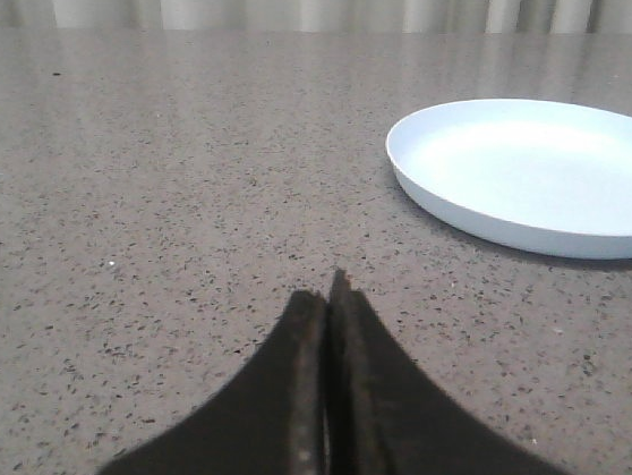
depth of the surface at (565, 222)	0.286 metres.
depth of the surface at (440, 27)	0.702 metres.
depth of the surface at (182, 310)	0.227 metres.
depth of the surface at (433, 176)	0.333 metres.
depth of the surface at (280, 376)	0.083 metres.
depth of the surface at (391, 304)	0.229 metres.
